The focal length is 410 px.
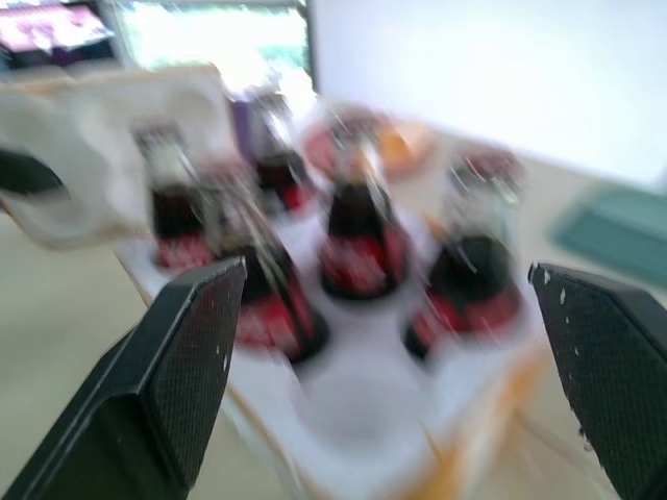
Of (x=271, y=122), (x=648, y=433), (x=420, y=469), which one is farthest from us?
(x=271, y=122)

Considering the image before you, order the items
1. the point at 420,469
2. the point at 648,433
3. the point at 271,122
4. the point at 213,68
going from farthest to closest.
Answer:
the point at 213,68, the point at 271,122, the point at 420,469, the point at 648,433

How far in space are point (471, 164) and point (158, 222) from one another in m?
0.187

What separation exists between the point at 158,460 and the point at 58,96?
441 millimetres

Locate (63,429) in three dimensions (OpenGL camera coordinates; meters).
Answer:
(-0.034, -0.023, -0.053)

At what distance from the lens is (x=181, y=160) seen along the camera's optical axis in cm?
25.3

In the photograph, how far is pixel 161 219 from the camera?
25.7 cm

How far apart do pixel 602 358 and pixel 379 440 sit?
12.3 cm

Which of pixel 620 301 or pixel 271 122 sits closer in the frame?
pixel 620 301

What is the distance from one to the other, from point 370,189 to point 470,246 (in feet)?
0.246

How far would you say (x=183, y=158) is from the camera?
10.02 inches

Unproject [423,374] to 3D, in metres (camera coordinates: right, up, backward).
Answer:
(0.051, -0.066, -0.218)

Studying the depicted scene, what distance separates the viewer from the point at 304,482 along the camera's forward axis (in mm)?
161

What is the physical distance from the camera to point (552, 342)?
92 mm

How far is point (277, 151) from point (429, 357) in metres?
0.187

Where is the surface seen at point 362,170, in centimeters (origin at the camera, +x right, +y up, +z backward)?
(2.0, 4.6, -23.8)

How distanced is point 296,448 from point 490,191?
0.456ft

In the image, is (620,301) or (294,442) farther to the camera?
(294,442)

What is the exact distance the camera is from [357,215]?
0.244 metres

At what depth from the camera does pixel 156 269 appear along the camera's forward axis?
0.861 feet

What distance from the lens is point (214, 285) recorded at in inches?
3.26

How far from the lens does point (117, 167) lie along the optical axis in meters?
0.441

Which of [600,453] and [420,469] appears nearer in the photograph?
[600,453]
